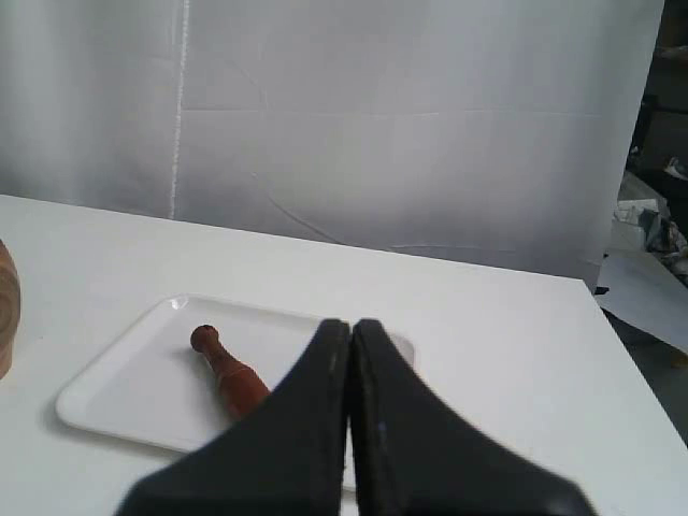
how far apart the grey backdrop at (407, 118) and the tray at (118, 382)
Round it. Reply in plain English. It's about 51 centimeters.
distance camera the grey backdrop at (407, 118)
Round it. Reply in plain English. That's 75 centimeters.
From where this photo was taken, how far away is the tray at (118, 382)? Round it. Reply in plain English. Depth: 43 centimeters.
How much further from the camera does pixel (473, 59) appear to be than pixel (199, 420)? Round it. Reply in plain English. Estimated 31 centimeters.
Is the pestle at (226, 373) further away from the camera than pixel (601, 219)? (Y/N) N.
